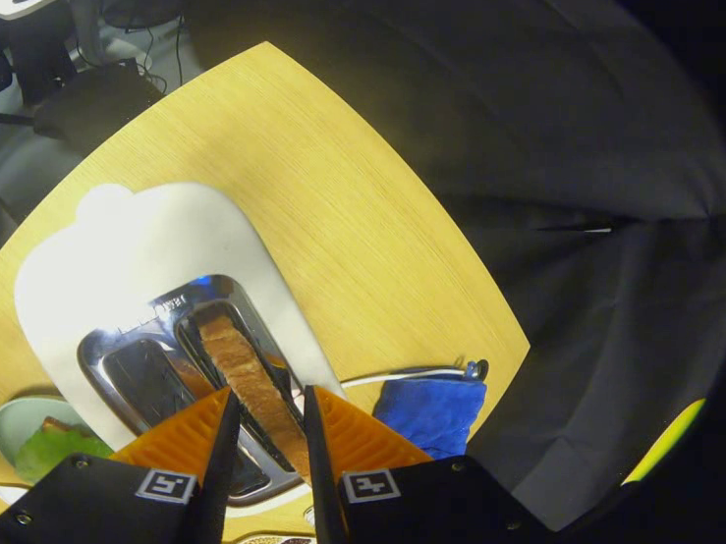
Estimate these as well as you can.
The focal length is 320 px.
Locate a blue cloth and estimate the distance from the camera (millimetres). If something is missing from the image, reply "null". -> (x=431, y=411), 388 millimetres
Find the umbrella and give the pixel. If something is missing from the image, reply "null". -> null
Please tell me the depth of the white toaster at (x=125, y=264) as seen from the camera. Measure in millimetres. Digits only. If something is missing from the image, reply "null". -> 103
Where in the image do you see the wooden table, and how far from the camera (in millimetres)? If something is missing from the image, reply "null". -> (x=341, y=215), 381 millimetres
